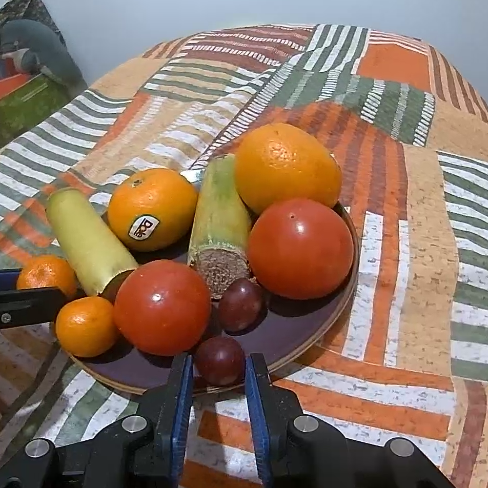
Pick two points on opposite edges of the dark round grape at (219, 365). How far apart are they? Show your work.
True size: about 2.1 cm
Opposite edges: (219, 335), (219, 386)
Size in the image = 386 - 335 = 51 px
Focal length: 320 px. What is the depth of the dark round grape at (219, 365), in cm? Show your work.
Depth = focal length * true size / size in the image = 320 * 2.1 / 51 = 13.2 cm
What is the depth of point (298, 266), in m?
0.134
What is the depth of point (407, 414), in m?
0.118
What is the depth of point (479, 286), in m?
0.146
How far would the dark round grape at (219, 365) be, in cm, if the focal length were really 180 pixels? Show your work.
Depth = focal length * true size / size in the image = 180 * 2.1 / 51 = 7.4 cm
